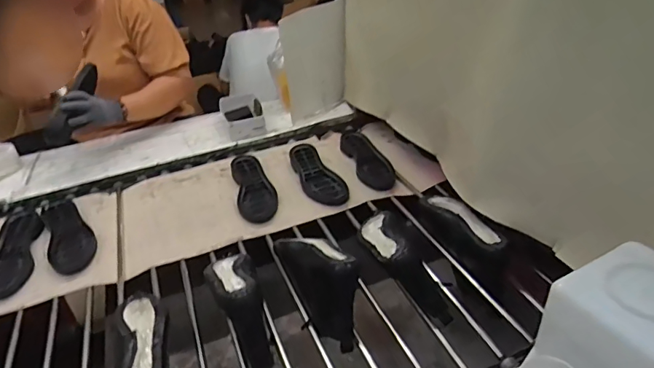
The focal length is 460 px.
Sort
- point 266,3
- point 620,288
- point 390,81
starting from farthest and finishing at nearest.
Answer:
1. point 266,3
2. point 390,81
3. point 620,288

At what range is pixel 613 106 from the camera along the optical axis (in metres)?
0.564

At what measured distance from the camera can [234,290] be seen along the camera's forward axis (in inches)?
25.90

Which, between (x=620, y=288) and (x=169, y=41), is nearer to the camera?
(x=620, y=288)

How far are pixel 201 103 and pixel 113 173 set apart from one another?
134.8 centimetres

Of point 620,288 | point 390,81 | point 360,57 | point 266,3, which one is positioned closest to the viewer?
point 620,288

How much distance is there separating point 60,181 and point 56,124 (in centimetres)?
15.9

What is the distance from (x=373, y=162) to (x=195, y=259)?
0.481 m

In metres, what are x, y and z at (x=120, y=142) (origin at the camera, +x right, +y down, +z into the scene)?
(-0.567, -0.114, 1.237)

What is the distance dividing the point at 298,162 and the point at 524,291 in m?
0.585

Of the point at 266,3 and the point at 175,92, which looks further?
the point at 266,3

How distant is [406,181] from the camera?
41.98 inches

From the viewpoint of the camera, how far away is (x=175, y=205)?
3.461 feet

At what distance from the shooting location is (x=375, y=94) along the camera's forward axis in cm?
119.4

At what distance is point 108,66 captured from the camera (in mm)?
1254

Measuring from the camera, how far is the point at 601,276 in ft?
1.684

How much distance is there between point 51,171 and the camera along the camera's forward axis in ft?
3.788

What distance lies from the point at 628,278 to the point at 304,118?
0.985m

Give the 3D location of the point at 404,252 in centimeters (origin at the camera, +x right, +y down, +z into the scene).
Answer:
(11.9, 10.6, 71.1)

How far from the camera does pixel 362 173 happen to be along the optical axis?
1.084 meters

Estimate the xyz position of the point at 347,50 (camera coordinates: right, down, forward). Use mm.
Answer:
(57, -386, 1316)

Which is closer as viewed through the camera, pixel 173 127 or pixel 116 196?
pixel 116 196

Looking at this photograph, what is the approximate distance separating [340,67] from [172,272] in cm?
78.5
